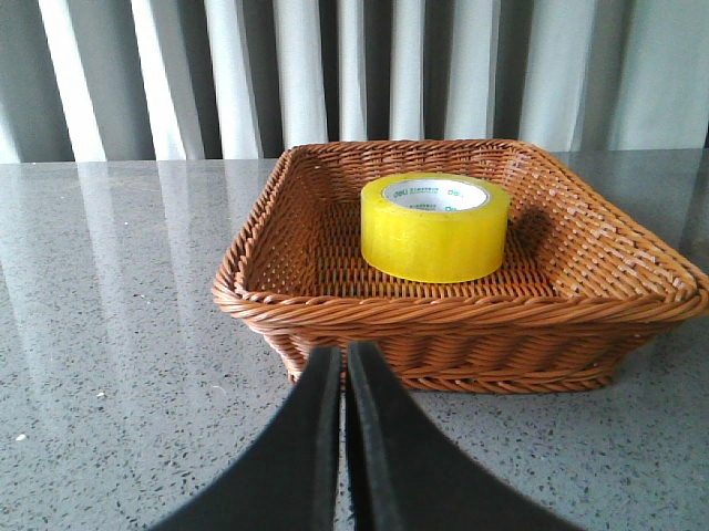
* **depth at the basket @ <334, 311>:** 248 millimeters.
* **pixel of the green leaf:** Not visible.
